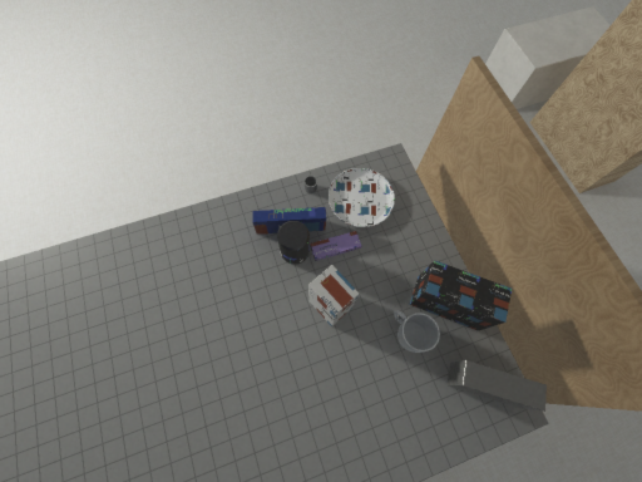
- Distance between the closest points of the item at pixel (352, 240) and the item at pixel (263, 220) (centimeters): 2.9
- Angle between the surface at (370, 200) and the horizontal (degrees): 0
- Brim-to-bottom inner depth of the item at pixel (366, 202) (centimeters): 1.7
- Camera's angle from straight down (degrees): 22
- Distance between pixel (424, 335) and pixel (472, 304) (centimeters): 15.4
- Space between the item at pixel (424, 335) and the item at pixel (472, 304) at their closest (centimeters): 2.8
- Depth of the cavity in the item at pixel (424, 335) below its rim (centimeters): 7.1
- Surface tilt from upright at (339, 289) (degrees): 90
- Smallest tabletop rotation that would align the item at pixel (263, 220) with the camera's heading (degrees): 82
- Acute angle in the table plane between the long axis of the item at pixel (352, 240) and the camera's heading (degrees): 69
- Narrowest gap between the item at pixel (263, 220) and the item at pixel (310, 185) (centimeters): 7.8
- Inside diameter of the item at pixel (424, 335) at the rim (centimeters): 7.6
